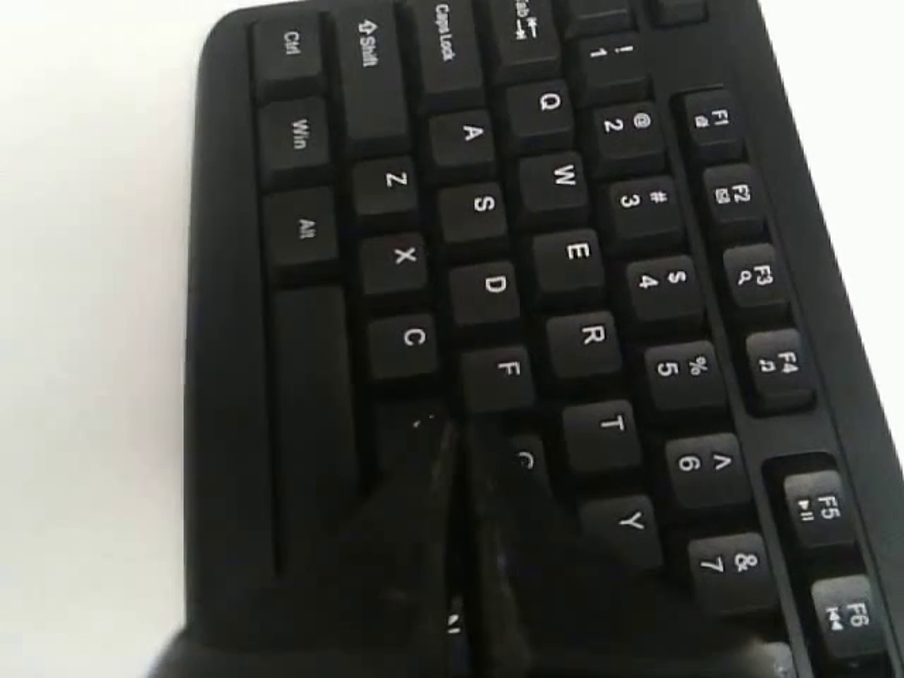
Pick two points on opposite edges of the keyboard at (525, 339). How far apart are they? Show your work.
True size ≈ 14.6 cm
Opposite edges: (188, 339), (858, 339)
Size in pixels = 858 − 188 = 670 px
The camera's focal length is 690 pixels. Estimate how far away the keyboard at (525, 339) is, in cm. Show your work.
Depth = focal length × true size / size in pixels = 690 × 14.6 / 670 = 15.0 cm
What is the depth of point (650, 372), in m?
0.145
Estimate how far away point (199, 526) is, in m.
0.147
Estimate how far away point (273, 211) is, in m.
0.161
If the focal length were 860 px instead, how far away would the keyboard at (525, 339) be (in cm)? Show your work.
Depth = focal length × true size / size in pixels = 860 × 14.6 / 670 = 18.7 cm
